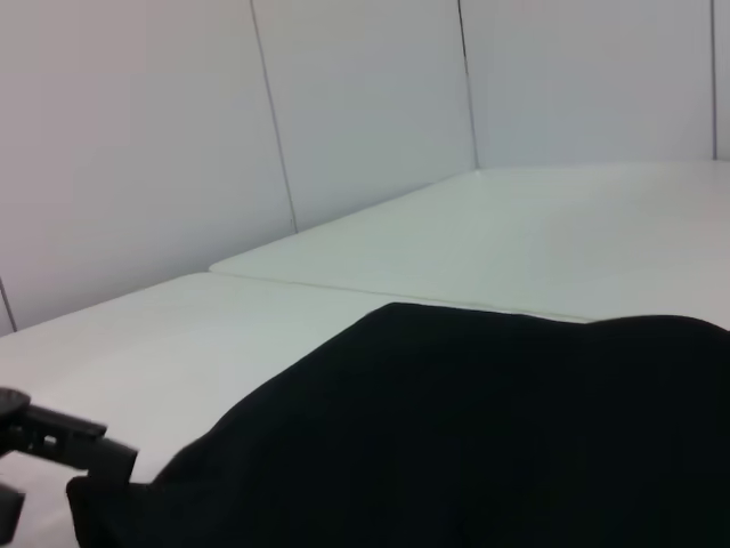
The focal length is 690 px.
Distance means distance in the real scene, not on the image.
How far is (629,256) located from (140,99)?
58.4 cm

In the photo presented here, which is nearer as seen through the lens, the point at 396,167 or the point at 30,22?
the point at 30,22

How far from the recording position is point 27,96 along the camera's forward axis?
29.73 inches

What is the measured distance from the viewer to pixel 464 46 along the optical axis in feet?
3.79

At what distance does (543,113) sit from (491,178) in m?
0.13

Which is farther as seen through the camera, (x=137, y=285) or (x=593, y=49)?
(x=593, y=49)

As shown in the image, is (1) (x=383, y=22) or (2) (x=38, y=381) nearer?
(2) (x=38, y=381)

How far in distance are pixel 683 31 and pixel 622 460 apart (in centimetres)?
80.6

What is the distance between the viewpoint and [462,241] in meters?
0.78

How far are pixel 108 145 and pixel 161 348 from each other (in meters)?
0.34

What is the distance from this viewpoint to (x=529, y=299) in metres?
0.55

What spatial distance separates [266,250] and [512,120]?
0.49 metres

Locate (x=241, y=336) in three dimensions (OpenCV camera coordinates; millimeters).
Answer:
(-111, 51, 588)

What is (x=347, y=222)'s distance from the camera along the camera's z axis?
99.7 centimetres

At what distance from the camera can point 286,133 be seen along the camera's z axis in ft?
3.20

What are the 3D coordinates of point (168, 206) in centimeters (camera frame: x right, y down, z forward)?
(-25.7, -8.8, 87.6)

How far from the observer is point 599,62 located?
101.4cm

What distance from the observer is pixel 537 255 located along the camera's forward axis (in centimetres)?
66.9

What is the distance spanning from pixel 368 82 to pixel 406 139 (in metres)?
0.12

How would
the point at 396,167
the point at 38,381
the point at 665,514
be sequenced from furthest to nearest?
1. the point at 396,167
2. the point at 38,381
3. the point at 665,514

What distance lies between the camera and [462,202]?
0.99 metres

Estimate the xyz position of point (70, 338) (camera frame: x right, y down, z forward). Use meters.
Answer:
(-0.288, 0.060, 0.666)

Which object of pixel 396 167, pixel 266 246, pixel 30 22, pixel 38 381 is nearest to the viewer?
pixel 38 381
